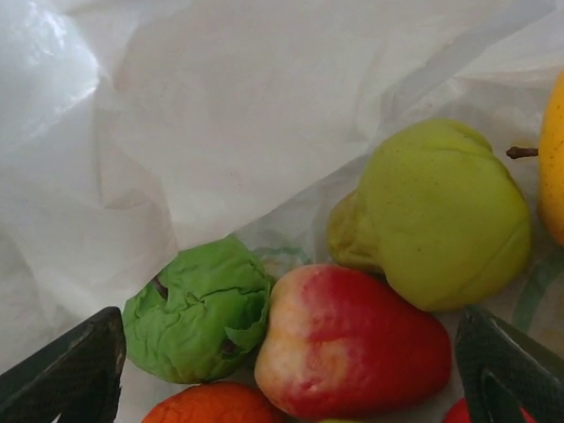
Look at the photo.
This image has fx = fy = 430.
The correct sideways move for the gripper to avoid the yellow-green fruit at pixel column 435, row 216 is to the left.
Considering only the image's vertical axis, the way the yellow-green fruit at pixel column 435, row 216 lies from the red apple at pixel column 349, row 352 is up.
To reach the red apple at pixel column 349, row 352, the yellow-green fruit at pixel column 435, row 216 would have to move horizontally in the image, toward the left.
